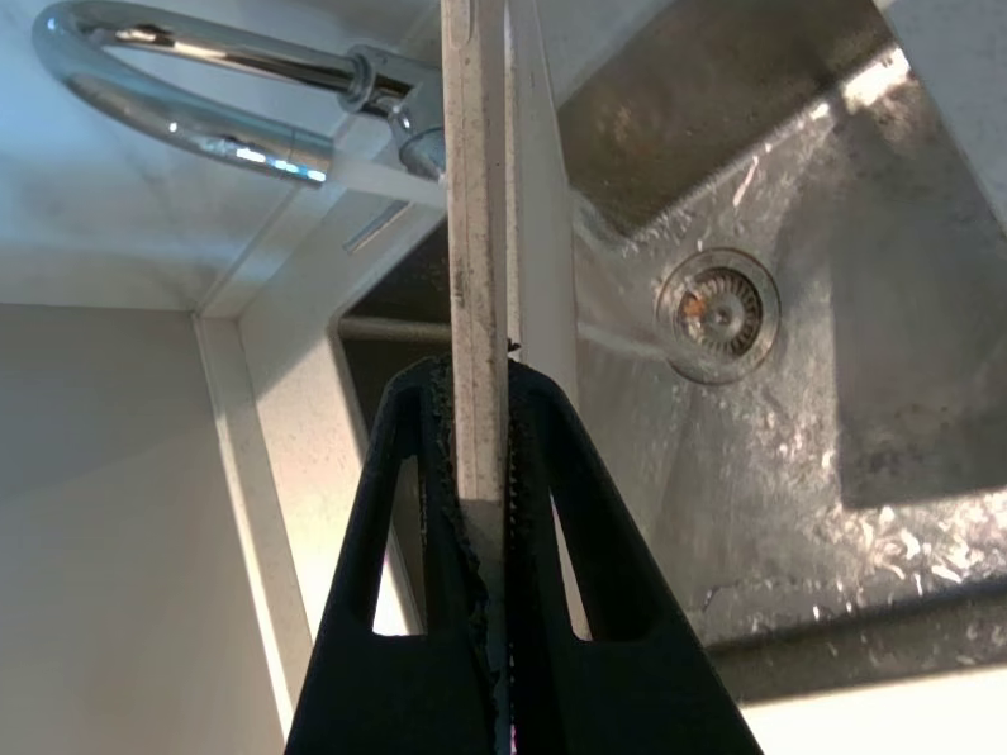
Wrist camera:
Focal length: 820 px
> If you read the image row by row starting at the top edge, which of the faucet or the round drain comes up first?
the faucet
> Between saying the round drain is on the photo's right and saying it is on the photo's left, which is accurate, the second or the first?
the first
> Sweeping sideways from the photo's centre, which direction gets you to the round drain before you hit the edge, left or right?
right
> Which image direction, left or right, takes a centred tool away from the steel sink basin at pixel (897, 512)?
left
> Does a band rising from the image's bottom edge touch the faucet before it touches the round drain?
no
